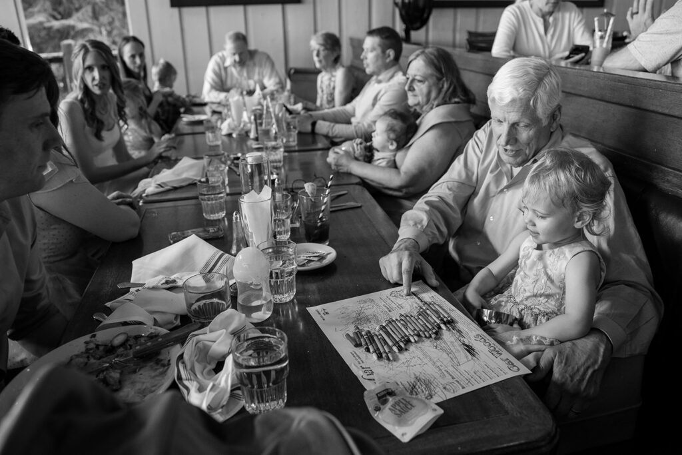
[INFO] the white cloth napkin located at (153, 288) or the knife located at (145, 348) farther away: The white cloth napkin
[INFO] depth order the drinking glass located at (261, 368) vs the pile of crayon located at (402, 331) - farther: The pile of crayon
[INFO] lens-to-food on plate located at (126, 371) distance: 114.4 cm
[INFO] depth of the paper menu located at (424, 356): 118.5 cm
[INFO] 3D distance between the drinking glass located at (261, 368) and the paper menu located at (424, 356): 28.4 cm
